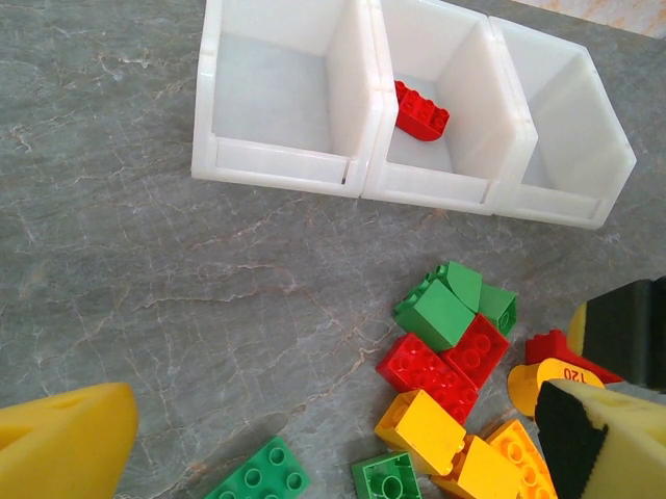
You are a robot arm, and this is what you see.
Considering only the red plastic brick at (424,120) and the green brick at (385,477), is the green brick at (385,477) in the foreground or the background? the foreground
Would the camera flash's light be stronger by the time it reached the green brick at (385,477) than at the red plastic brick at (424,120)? yes
